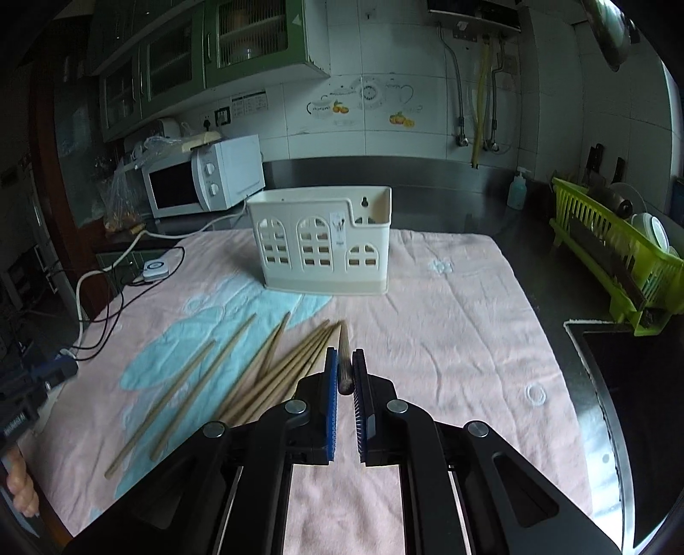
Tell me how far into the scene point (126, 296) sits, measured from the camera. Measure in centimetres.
41.7 centimetres
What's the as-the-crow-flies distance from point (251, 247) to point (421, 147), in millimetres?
797 millimetres
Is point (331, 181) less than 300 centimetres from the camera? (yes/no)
yes
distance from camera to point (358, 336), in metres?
0.317 metres
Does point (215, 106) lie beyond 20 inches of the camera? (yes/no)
yes
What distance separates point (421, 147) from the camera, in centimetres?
91.4 centimetres
